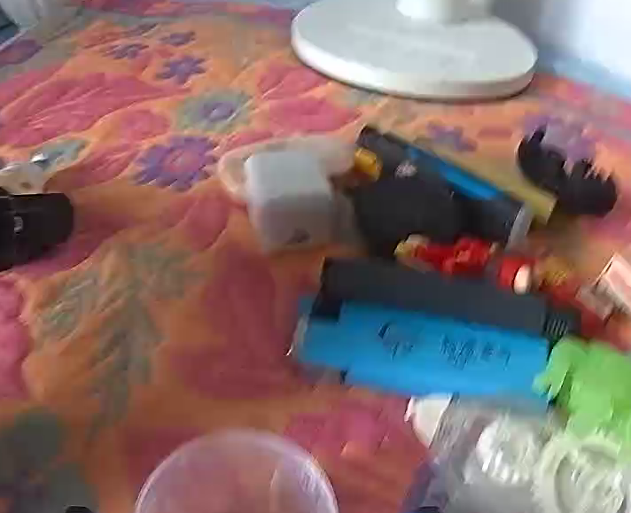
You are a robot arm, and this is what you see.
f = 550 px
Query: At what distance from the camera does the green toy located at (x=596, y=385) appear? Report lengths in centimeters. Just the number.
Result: 13.0
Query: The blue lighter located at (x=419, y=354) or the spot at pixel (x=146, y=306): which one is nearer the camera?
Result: blue lighter located at (x=419, y=354)
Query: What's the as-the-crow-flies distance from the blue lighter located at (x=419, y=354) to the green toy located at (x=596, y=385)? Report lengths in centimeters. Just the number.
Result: 5.2
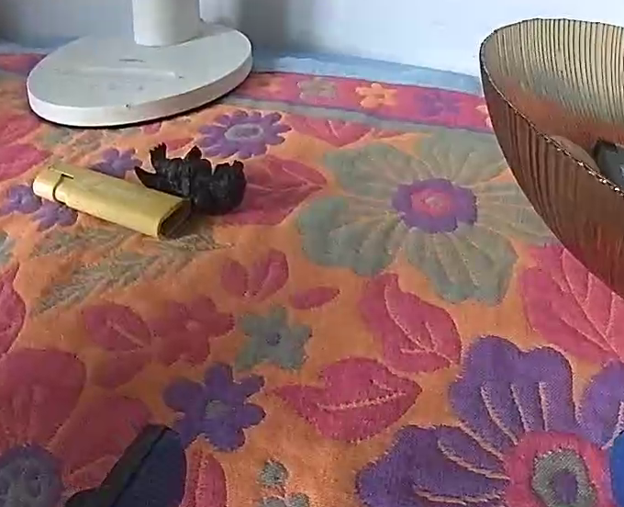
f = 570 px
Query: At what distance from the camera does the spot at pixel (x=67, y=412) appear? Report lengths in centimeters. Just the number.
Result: 16.5
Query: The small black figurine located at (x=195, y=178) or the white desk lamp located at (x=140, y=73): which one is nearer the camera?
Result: small black figurine
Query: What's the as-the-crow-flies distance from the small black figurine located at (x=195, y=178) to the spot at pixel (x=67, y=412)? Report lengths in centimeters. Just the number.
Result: 11.3
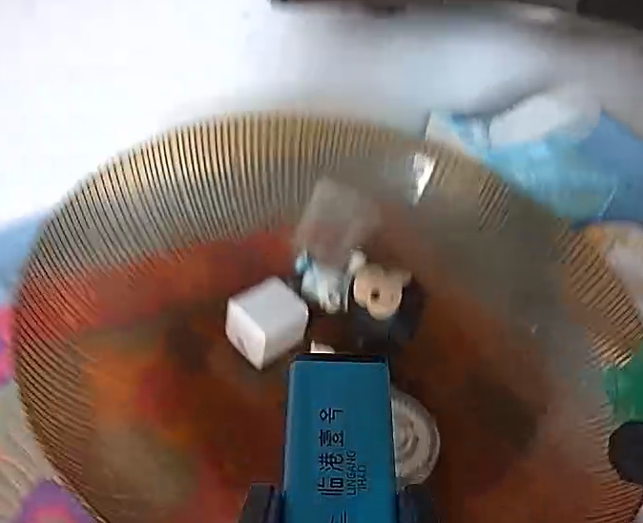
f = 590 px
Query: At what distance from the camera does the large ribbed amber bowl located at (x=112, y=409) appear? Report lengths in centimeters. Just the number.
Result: 22.0
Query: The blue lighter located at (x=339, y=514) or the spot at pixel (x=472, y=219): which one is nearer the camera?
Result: blue lighter located at (x=339, y=514)
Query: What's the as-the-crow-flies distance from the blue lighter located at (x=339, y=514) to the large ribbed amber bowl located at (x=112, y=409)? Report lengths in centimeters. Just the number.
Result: 14.3
